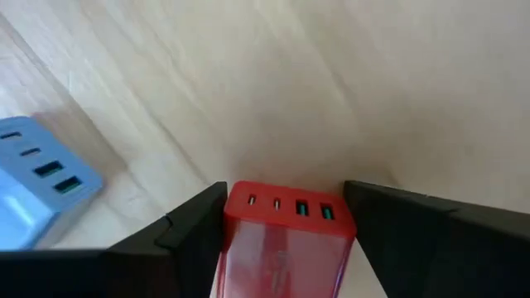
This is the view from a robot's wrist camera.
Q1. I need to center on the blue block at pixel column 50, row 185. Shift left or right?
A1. Left

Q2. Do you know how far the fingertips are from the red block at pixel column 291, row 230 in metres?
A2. Roughly 0.026 m

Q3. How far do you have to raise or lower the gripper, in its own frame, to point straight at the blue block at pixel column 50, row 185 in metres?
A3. Up: 0.007 m

